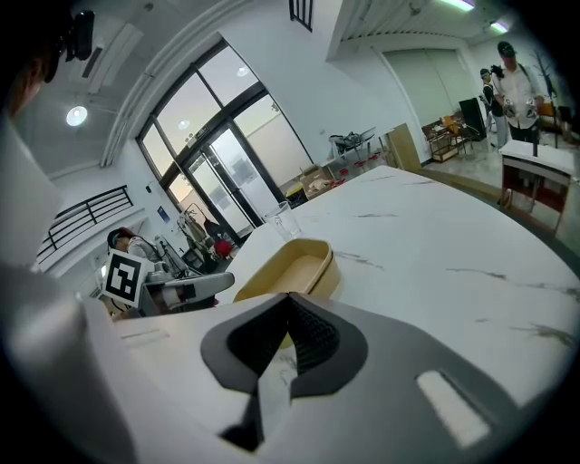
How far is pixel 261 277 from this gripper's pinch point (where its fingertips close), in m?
0.149

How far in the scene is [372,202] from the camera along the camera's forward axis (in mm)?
322

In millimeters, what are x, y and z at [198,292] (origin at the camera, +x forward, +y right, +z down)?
(164, -130, 90)

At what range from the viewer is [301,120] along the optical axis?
2057mm

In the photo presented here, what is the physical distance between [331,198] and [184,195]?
4021mm

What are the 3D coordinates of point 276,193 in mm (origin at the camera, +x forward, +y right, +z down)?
(2892, -296, -766)

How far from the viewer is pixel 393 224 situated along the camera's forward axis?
0.725ft

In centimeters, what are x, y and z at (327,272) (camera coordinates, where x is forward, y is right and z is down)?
(17.2, 4.9, 5.7)

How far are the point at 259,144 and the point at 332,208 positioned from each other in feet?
9.016

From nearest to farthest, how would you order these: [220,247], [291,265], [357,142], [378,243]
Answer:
[378,243]
[291,265]
[357,142]
[220,247]

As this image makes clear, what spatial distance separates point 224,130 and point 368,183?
3161 millimetres

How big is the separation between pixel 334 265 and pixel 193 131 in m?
3.862

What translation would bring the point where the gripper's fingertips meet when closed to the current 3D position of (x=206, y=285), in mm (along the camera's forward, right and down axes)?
(67, -116, 30)

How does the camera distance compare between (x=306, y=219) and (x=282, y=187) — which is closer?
(x=306, y=219)

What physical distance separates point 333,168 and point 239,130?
6.670ft

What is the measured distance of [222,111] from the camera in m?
2.122

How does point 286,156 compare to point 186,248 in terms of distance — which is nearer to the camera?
point 286,156

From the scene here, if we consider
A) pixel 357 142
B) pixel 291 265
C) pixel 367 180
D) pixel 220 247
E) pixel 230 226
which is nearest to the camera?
pixel 291 265

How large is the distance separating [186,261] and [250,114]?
161.48 inches

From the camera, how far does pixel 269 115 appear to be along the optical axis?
87.25 inches

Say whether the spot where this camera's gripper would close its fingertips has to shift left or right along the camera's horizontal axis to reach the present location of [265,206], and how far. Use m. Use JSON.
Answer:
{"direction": "left", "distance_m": 0.553}

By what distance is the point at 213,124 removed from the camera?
223.6cm

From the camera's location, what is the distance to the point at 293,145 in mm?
2456

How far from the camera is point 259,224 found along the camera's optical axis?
325.3cm

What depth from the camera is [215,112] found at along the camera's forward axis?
2163 millimetres

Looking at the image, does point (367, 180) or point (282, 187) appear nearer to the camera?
point (367, 180)

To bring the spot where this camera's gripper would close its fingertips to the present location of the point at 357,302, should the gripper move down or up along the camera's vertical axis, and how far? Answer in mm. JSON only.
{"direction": "down", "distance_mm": 41}
